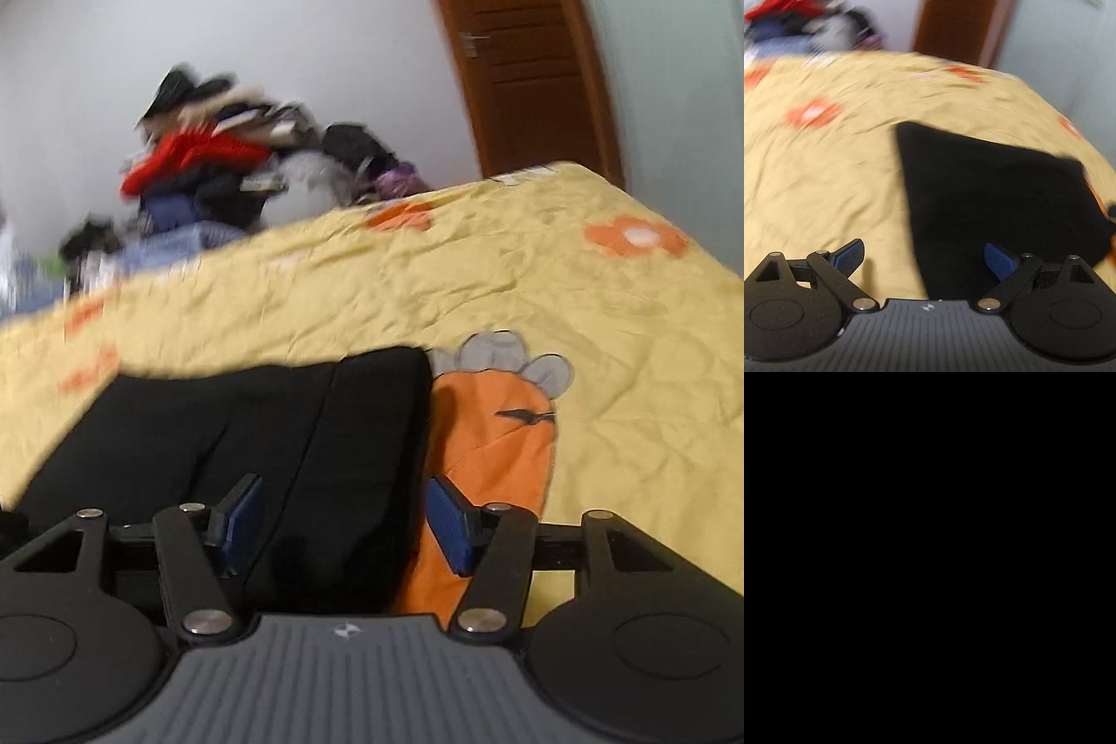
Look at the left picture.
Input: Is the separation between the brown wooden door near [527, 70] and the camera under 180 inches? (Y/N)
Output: Y
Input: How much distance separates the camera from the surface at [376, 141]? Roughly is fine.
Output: 82 inches
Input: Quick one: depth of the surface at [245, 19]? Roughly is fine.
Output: 74 inches
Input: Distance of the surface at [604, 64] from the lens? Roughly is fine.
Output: 39 inches
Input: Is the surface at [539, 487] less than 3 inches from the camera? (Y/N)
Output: N
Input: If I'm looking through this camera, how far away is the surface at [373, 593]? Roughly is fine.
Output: 6 inches
